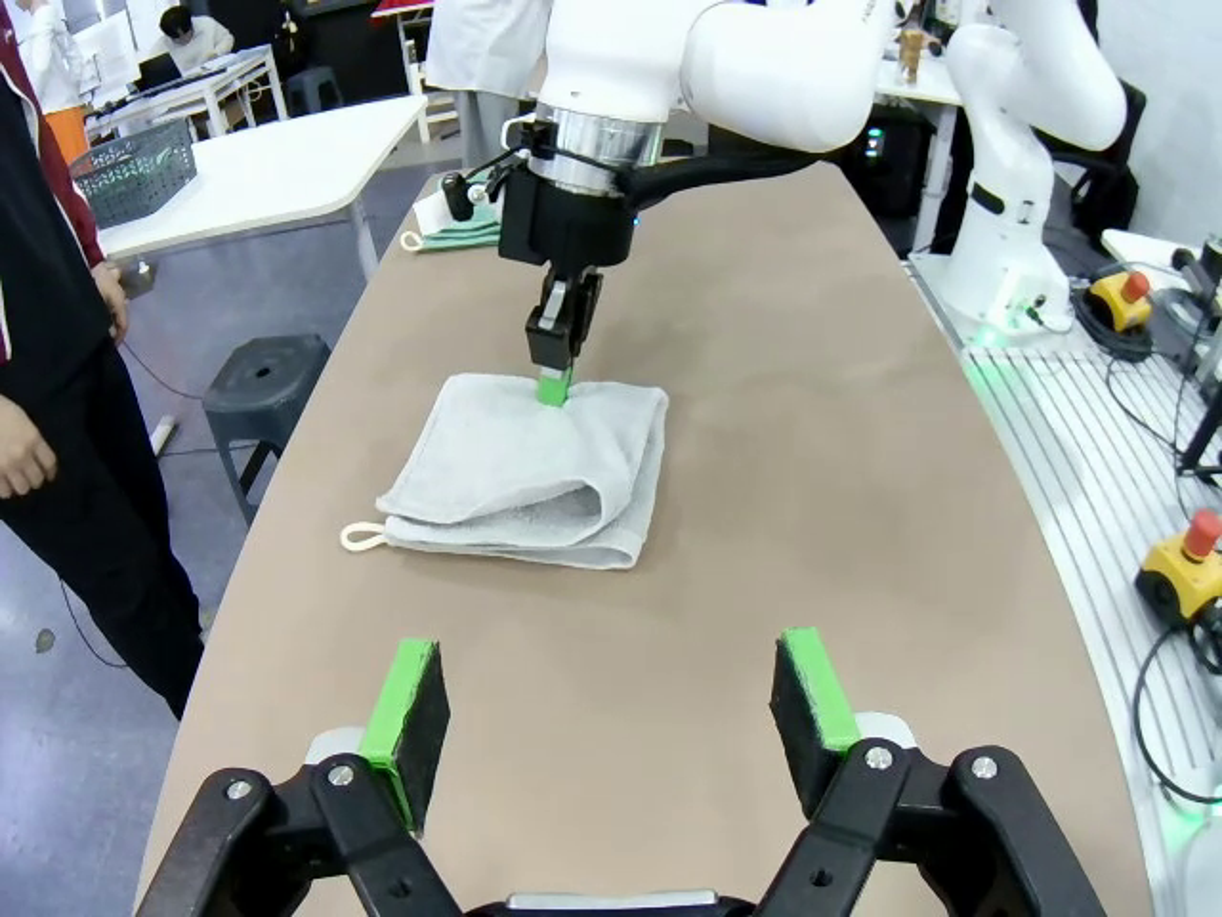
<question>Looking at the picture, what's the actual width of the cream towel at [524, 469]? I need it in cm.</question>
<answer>Something like 19.2 cm.</answer>
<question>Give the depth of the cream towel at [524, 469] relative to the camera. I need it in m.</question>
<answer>0.512 m or so.</answer>
